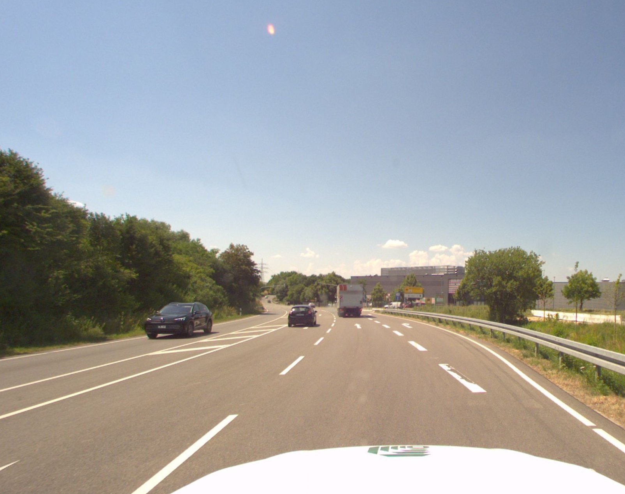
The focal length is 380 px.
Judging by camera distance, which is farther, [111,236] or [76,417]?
[111,236]

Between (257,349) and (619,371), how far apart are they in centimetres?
1070

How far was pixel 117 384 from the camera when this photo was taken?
7.96m

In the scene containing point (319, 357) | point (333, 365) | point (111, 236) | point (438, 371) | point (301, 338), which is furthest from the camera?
point (111, 236)

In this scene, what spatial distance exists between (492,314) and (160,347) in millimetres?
29119

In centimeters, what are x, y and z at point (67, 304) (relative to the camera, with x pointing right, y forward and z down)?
(-1213, 2231, 310)

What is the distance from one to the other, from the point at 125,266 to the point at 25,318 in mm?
12041

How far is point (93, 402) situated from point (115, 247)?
23.1 meters

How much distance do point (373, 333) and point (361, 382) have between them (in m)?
12.4

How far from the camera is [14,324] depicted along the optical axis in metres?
18.3

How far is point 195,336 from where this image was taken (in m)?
19.7

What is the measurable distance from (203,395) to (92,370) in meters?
4.80

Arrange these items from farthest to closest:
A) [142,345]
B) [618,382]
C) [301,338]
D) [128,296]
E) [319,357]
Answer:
[128,296], [301,338], [142,345], [319,357], [618,382]

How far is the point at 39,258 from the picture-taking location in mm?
19362

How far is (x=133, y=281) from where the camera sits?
103 feet

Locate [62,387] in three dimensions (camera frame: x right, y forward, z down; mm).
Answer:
(-4479, 7851, 2637)

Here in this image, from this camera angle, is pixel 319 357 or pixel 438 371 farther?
pixel 319 357

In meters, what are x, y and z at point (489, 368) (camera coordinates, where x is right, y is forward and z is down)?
(4.16, 7.95, 2.77)

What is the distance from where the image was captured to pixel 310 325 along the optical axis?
24.5 m

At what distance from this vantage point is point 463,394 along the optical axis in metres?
5.73

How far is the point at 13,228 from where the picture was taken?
1799cm

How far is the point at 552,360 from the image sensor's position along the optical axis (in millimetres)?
8408
